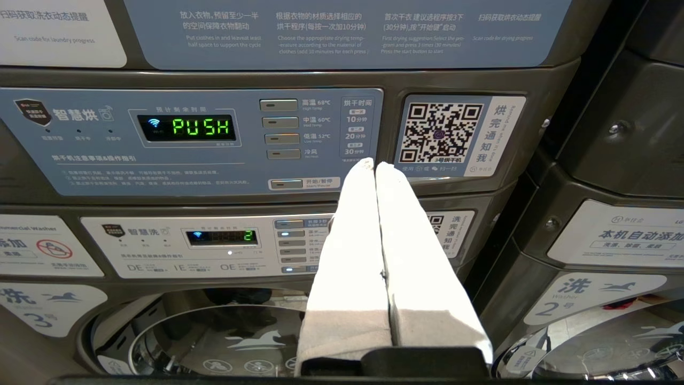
Of the control panel @ (192, 141) and point (437, 220), the one nearer the lens is the control panel @ (192, 141).
Point (513, 316) sits 556 mm from the camera.
Looking through the camera, point (504, 194) is about 373 mm away.
From the lens, point (451, 86) is about 264 mm away.
